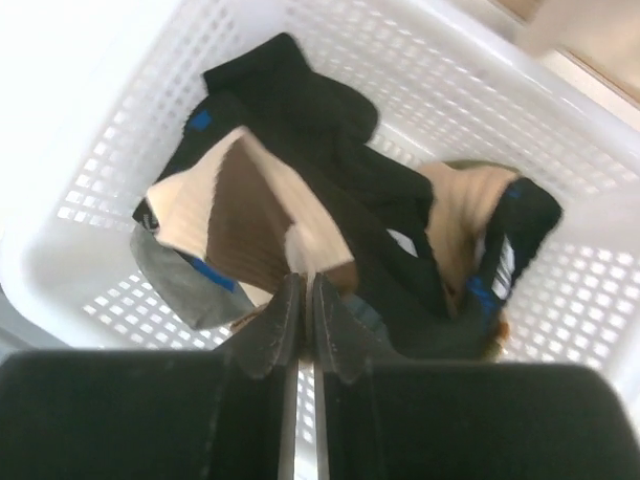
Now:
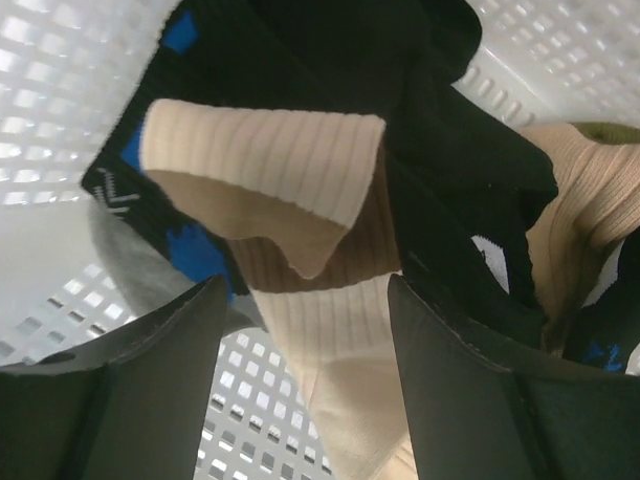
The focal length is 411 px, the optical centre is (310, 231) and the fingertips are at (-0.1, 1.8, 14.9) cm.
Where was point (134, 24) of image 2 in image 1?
[173, 116]
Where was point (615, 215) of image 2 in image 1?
[476, 212]
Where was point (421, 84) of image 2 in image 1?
[344, 142]
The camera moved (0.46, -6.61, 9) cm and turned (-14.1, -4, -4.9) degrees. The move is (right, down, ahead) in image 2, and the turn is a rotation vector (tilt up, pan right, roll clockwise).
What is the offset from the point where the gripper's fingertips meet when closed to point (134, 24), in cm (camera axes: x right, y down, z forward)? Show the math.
Match in image 1: (173, 116)
Lens distortion: small
With the camera's turn undone = (173, 116) rotated by (14.1, 4, 4.9) degrees = (207, -11)
Shift in x = 207 − 134 = 73 px
Pixels from centre = 207 − 310 = -103 px
Depth = (focal length × move right − pixels from centre × move ahead) / shift = (411 × 0.46 − (-103) × 9) / 73 = (189.06 − (-927)) / 73 = 1116.06 / 73 = 15.3 cm
Right of the camera = (x − centre x) × depth / focal length = (134 − 310) × 15.3 / 411 = -6.6 cm
Down from the camera = (y − centre y) × depth / focal length = (24 − 231) × 15.3 / 411 = -7.7 cm
From the fingertips = (right, down, depth) − fingertips = (-6.6, -7.7, 15.3) − (-0.1, 1.8, 14.9) = (-6.5, -9.5, 0.4) cm
Between the fingers? no
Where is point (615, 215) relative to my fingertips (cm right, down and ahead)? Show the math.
Match in image 1: (476, 212)
Lens distortion: small
With the camera's turn undone = (476, 212) rotated by (14.1, 4, 4.9) degrees = (524, 122)
Shift in y = 122 − 215 = -93 px
Pixels from centre = 122 − 231 = -109 px
Depth = (focal length × move down − pixels from centre × move ahead) / shift = (411 × (-6.61) − (-109) × 9) / (-93) = (-2716.71 − (-981)) / (-93) = -1735.71 / (-93) = 18.7 cm
Right of the camera = (x − centre x) × depth / focal length = (615 − 310) × 18.7 / 411 = 13.9 cm
Down from the camera = (y − centre y) × depth / focal length = (215 − 231) × 18.7 / 411 = -0.7 cm
From the fingertips = (right, down, depth) − fingertips = (13.9, -0.7, 18.7) − (-0.1, 1.8, 14.9) = (14.0, -2.5, 3.8) cm
Between the fingers? no
